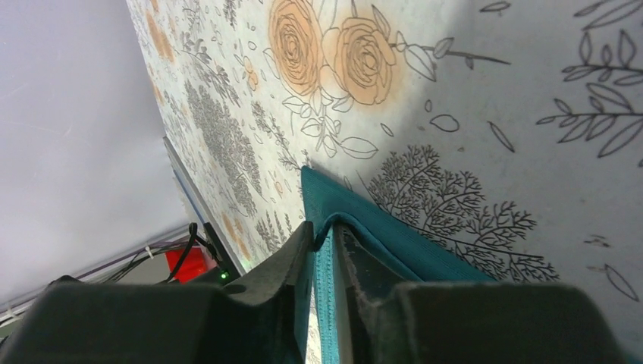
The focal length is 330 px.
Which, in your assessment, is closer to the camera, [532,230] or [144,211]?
[532,230]

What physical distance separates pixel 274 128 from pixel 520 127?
0.127 metres

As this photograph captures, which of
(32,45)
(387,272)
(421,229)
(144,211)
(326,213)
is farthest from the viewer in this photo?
(144,211)

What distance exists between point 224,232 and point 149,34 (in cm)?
25.1

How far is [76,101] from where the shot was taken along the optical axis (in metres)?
0.484

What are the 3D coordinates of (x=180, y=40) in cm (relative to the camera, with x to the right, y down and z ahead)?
(-11.5, -11.6, 26.0)

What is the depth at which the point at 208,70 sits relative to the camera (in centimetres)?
23.1

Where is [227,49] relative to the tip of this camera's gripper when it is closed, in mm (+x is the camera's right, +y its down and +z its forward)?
(-55, -97, 38)

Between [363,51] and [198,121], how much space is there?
260 mm

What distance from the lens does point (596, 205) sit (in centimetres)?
6.3

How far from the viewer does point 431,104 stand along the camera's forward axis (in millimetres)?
86

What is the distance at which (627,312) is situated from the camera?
6.5 cm

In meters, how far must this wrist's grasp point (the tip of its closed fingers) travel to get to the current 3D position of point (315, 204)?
0.015

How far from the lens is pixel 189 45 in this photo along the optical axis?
0.247 metres

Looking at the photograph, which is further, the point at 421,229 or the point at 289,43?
the point at 289,43

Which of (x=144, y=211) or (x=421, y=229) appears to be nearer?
(x=421, y=229)

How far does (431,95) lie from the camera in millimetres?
85

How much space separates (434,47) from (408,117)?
21 mm

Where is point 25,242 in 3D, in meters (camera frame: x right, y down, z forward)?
(-0.539, 0.102, 0.585)

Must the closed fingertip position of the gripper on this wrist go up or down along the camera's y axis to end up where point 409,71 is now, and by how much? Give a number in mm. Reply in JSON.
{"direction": "up", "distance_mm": 49}

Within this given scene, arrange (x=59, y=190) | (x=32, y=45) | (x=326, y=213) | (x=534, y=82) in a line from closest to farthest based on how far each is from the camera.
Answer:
(x=534, y=82) < (x=326, y=213) < (x=32, y=45) < (x=59, y=190)

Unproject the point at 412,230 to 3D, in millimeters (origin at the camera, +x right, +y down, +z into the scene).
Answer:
(30, 15, 111)

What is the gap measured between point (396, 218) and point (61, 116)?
0.570m

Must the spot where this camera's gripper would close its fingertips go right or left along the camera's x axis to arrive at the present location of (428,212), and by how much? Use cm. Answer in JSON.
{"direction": "right", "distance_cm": 3.3}

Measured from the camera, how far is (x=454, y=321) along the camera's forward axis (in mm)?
32

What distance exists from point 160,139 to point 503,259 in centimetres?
64.1

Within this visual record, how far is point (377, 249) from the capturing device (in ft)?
0.379
